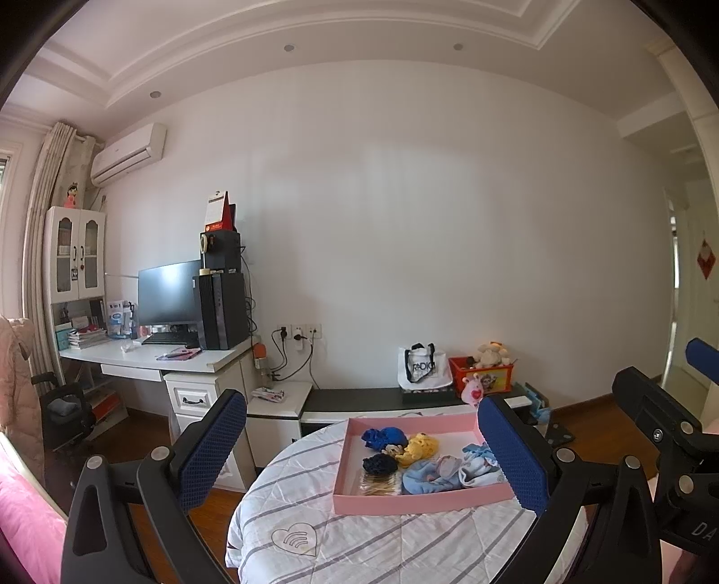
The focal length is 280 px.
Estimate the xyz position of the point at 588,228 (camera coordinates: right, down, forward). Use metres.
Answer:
(1.632, -0.624, 1.459)

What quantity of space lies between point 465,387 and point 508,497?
3.660 ft

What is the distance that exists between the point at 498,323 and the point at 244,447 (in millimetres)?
1628

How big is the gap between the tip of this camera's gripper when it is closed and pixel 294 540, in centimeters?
35.2

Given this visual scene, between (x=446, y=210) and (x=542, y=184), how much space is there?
0.76m

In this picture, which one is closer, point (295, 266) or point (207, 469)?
point (207, 469)

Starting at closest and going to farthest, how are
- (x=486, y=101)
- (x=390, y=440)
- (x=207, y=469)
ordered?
(x=207, y=469), (x=390, y=440), (x=486, y=101)

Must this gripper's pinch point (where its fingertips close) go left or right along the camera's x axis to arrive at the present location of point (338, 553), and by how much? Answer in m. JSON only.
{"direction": "left", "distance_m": 0.032}

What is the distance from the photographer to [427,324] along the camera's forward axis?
1.59 meters

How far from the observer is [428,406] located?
1.39 meters

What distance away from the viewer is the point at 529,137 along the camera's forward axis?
4.603 ft

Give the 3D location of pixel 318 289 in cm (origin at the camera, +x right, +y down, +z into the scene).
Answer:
(-24.5, -14.6, 158.1)

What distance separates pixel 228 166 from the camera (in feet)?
4.93

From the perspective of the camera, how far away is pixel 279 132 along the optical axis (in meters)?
1.46

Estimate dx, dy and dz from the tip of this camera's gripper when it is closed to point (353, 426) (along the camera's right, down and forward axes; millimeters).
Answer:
(-18, 214, 460)

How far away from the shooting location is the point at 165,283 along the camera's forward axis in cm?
148.2

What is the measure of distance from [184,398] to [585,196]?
280.1 cm

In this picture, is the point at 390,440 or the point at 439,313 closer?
the point at 390,440

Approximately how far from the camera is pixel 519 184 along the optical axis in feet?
4.78

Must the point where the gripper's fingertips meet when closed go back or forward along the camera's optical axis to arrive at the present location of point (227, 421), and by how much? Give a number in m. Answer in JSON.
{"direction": "back", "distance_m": 0.044}

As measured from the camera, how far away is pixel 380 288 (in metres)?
1.57

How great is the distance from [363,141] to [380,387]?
1494 millimetres

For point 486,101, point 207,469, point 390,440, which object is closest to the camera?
point 207,469

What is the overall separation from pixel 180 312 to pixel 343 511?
5.269 ft

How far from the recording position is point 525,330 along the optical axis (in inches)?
62.09

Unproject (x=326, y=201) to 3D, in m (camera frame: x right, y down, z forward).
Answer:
(-0.204, -0.653, 1.514)

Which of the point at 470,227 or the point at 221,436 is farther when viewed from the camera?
the point at 470,227
